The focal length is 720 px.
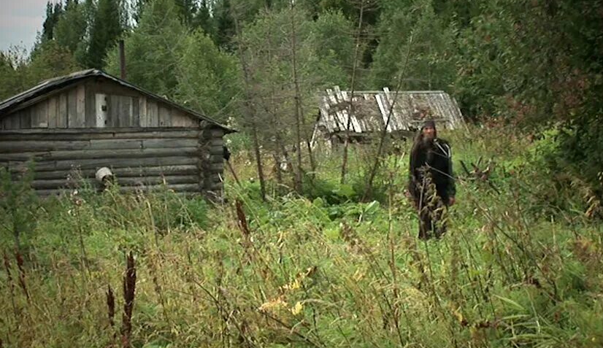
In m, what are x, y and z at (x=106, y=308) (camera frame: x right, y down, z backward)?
(-1.39, 0.95, -5.11)

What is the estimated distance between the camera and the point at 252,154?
74.2ft

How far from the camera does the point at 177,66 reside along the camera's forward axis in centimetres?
2104

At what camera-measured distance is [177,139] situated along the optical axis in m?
16.4

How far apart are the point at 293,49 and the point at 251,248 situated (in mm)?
11741

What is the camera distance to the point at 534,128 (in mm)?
10361

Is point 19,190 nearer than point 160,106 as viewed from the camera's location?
Yes

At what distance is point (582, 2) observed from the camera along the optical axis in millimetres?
8545

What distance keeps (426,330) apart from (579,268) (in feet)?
4.07

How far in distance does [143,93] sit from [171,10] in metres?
36.7

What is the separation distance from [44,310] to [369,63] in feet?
126

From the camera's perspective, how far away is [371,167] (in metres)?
16.0

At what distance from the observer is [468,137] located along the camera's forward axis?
1907 cm

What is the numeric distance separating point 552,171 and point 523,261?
615cm

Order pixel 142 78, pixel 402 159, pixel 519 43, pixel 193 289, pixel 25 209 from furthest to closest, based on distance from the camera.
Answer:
1. pixel 142 78
2. pixel 402 159
3. pixel 519 43
4. pixel 25 209
5. pixel 193 289

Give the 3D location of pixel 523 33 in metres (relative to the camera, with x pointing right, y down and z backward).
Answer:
(2.90, -1.84, -9.29)

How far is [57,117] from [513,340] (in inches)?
523

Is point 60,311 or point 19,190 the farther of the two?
point 19,190

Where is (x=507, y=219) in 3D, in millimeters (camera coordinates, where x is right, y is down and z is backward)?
(1267, 278, -4401)

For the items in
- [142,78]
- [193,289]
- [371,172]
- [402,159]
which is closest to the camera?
[193,289]

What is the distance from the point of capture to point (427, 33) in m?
39.3

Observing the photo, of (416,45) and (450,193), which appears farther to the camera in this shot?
(416,45)

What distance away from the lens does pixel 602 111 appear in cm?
911
